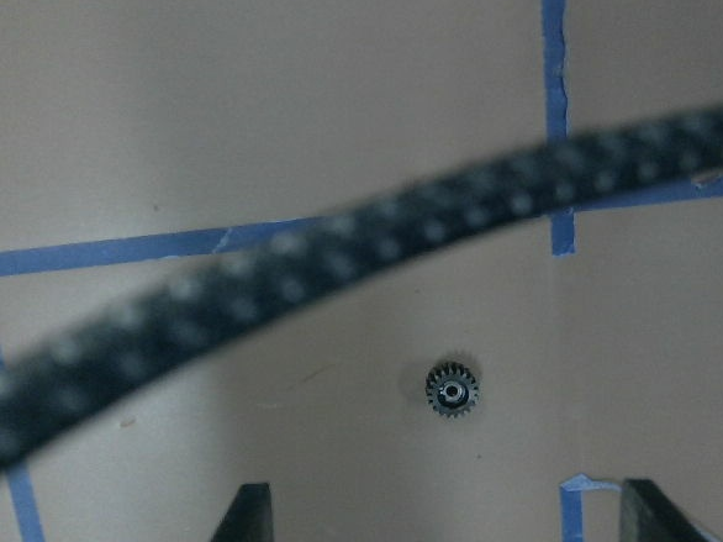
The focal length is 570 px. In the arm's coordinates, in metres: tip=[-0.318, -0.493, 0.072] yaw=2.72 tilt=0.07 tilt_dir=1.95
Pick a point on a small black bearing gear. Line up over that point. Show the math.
Small black bearing gear: pixel (450, 384)
Spot straight below the gripper: (418, 387)
Gap right in the picture ≈ 0.014 m
Gap up in the picture ≈ 0.003 m
Picture right, in the arm's axes = (cos(yaw), sin(yaw)) = (cos(2.72), sin(2.72)) = (-0.912, 0.409)
Picture up, in the arm's axes = (-sin(yaw), cos(yaw)) = (-0.409, -0.912)
Move = gap right × picture right + gap up × picture up = 0.014 × (-0.912, 0.409) + 0.003 × (-0.409, -0.912) = (-0.014, 0.003) m
Target = tip + move = (-0.318, -0.493) + (-0.014, 0.003) = (-0.332, -0.490) m
Length of the move = √((-0.014)² + 0.003²) = 0.014 m
Lined up before the move (within 0.02 m)? 0.014 < 0.02, so yes
